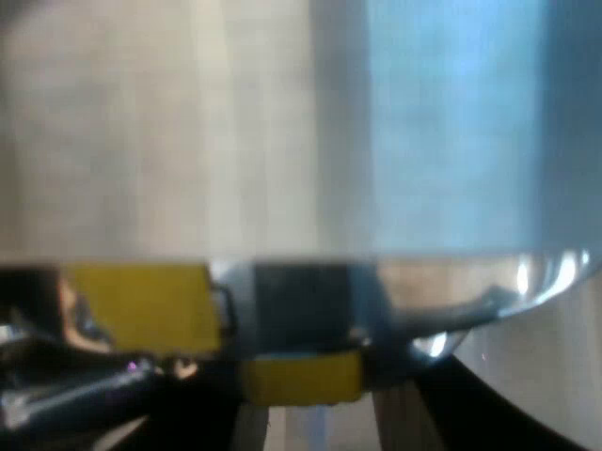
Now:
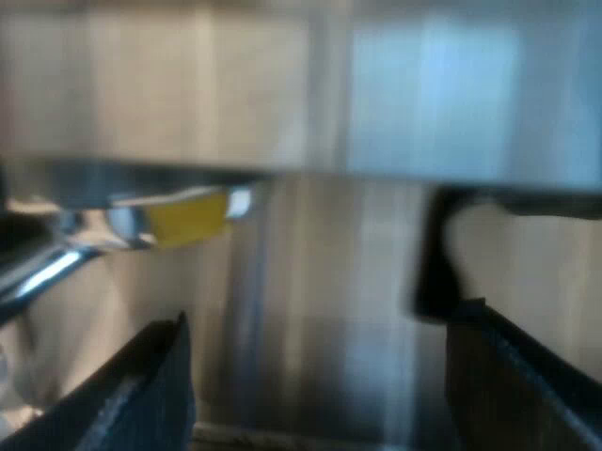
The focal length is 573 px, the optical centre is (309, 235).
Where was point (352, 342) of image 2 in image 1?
out of view
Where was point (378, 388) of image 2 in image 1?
out of view
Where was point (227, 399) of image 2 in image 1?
out of view
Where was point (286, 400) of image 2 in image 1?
out of view
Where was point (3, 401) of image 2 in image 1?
out of view
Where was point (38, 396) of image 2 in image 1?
out of view
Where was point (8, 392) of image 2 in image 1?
out of view
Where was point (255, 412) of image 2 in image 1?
out of view
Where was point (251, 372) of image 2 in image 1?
out of view
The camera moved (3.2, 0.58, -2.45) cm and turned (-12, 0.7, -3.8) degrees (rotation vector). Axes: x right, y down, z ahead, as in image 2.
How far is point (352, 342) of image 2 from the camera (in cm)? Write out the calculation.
Match in image 1: out of view, so can't triangulate
Depth by eye ≈ 21.4 cm
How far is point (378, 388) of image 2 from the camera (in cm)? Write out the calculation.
Match in image 1: out of view, so can't triangulate
Depth by eye ≈ 22.2 cm
